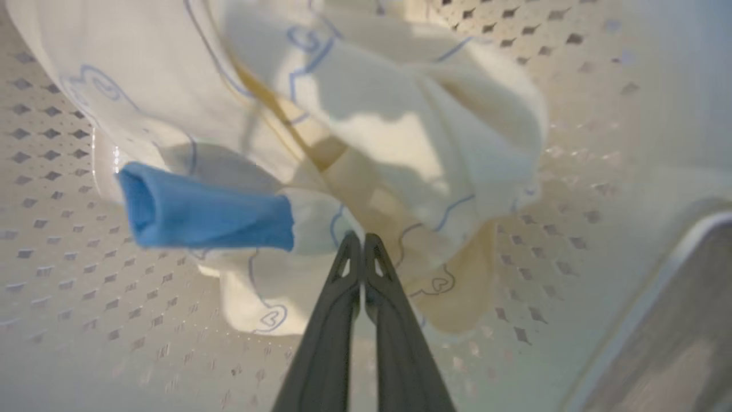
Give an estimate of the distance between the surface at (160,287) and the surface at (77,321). 0.040 m
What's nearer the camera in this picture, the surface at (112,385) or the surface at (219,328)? the surface at (112,385)
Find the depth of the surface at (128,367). 0.125 m
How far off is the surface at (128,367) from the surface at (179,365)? 0.022 m
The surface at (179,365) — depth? 0.136 m
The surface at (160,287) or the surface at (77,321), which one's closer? the surface at (77,321)
